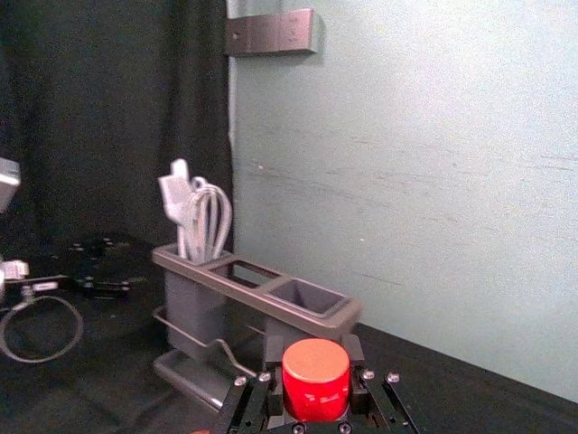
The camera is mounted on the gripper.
Check the photo: how much farther is the surface at column 133, row 289 than the red cap at column 316, row 380?
a: 34.6 cm
b: 71.2 cm
c: 16.8 cm
d: 146.5 cm
-> a
How far apart, point to point, are the surface at column 79, row 363 and the red cap at column 316, row 380?
a: 175.9 cm
b: 352.2 cm
c: 43.8 cm
d: 87.8 cm
-> c
Verify: the surface at column 340, row 402 has smaller depth from the camera than the surface at column 302, row 277.
a: No
b: Yes
-> b
Work out whether the surface at column 345, row 211 or the surface at column 79, row 363 is the more distant one.
a: the surface at column 79, row 363
b: the surface at column 345, row 211
-> b
The surface at column 270, row 331 is how far from the camera?
a: 32.4 cm
b: 18.2 cm
-> a
How far is it from the surface at column 345, row 211 over to the surface at column 270, row 331?
a: 105.7 cm
b: 187.5 cm
c: 33.5 cm
d: 59.5 cm
-> d
